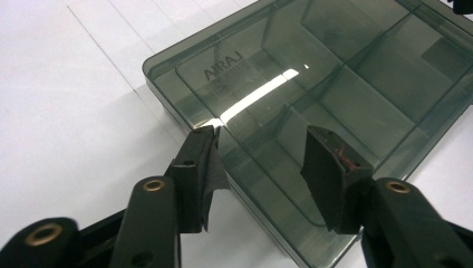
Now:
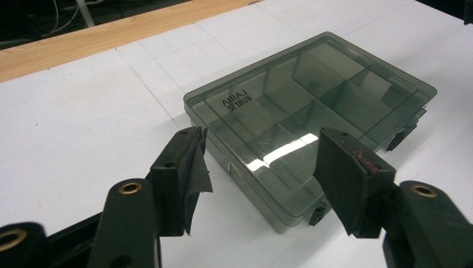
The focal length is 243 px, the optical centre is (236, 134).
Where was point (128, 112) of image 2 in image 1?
[69, 80]
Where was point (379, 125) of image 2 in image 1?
[435, 106]
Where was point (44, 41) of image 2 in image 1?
out of view
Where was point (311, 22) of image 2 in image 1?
out of view
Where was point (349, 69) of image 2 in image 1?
[387, 13]
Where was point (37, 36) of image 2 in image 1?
out of view
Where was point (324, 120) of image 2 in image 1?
[351, 94]
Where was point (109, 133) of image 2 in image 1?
[42, 115]
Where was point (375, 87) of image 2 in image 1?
[421, 41]
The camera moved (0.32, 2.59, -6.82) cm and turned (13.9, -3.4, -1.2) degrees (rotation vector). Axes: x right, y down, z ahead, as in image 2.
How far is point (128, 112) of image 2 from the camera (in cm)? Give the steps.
Match in image 1: (69, 80)
Lens distortion: small
With the camera's turn undone = (69, 80) rotated by (-13.9, 3.4, 1.2) degrees = (94, 138)
Parallax in x = 94 - 128 = -34 px
Pixels from centre = 94 - 236 = -142 px
Depth = (focal length * move right - pixels from centre * move ahead) / parallax = (243 * 0.32 - (-142) * (-6.82)) / (-34) = (77.76 - 968.44) / (-34) = -890.68 / (-34) = 26.2 cm
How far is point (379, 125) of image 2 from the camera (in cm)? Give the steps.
Match in image 1: (435, 106)
Lens distortion: small
With the camera's turn undone = (435, 106) rotated by (-13.9, 3.4, 1.2) degrees = (461, 170)
Parallax in x = 461 - 379 = 82 px
Pixels from centre = 461 - 236 = 225 px
Depth = (focal length * move right - pixels from centre * move ahead) / parallax = (243 * 0.32 - 225 * (-6.82)) / 82 = (77.76 - (-1534.5)) / 82 = 1612.26 / 82 = 19.7 cm
